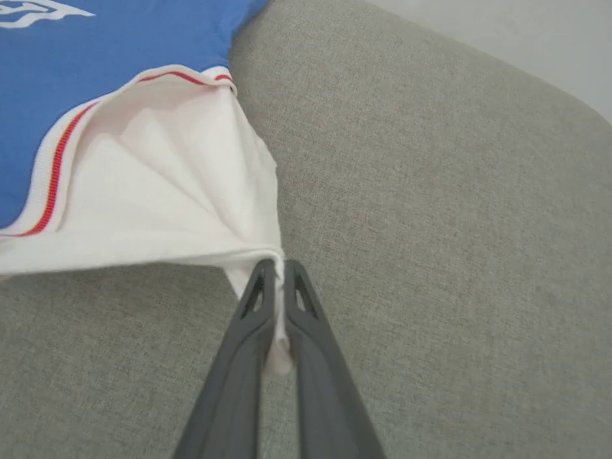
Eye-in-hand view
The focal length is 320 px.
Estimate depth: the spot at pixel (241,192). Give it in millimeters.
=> 136 mm
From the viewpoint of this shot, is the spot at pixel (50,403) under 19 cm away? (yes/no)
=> Yes
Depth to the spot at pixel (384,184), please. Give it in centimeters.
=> 20.6 cm
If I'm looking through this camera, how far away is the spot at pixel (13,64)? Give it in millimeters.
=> 152 mm
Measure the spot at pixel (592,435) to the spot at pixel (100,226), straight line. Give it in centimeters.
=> 27.7 cm
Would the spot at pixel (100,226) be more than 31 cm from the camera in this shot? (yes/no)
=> No
